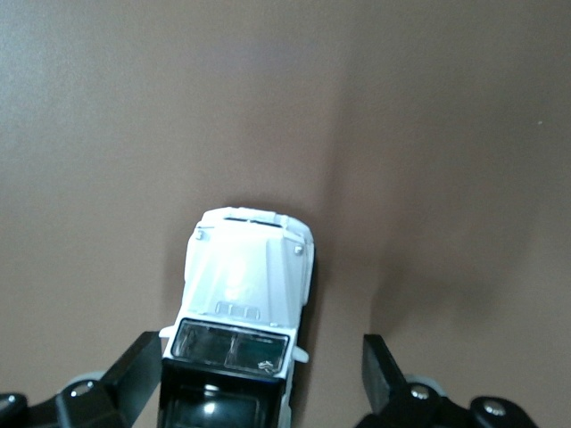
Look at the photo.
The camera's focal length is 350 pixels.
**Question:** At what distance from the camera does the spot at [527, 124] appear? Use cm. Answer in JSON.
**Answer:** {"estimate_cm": 15.0}

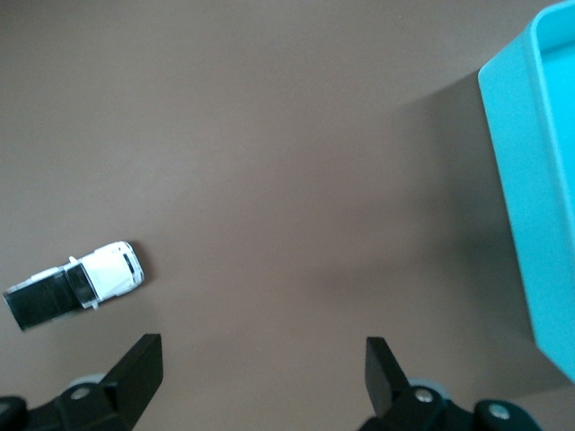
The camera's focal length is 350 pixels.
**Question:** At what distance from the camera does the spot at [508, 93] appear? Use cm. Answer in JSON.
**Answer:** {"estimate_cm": 29.1}

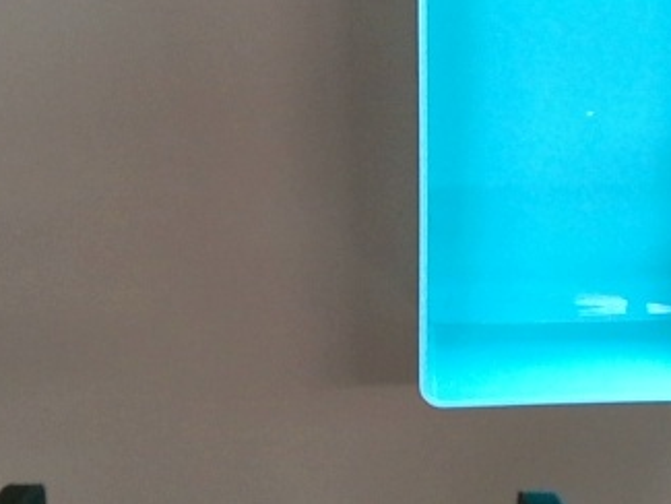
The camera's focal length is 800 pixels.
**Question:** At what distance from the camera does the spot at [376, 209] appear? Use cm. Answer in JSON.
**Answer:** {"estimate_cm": 56.3}

